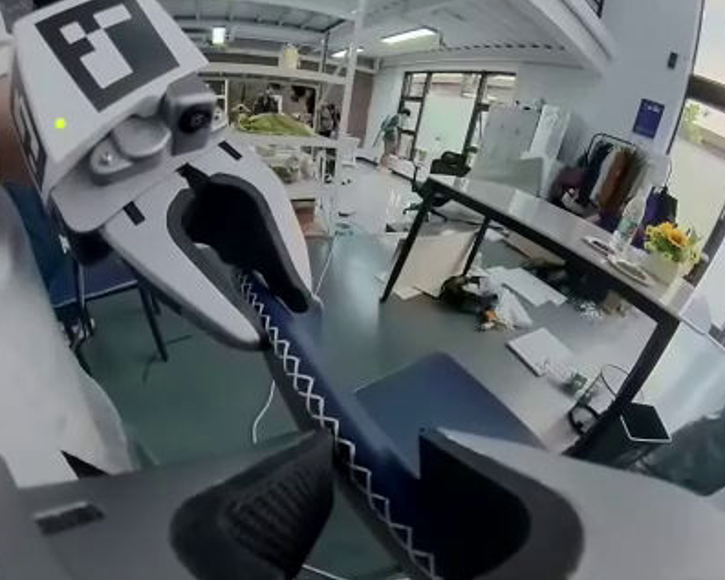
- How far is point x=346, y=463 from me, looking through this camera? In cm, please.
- Approximately 10.4 centimeters.
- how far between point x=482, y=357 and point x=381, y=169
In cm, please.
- approx 600.4 centimeters
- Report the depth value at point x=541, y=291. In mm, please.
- Looks like 1977 millimeters.
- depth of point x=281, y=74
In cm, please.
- Maybe 145.6 centimeters.
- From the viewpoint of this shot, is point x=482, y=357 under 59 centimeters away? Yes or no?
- No
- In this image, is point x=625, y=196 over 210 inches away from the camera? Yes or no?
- No
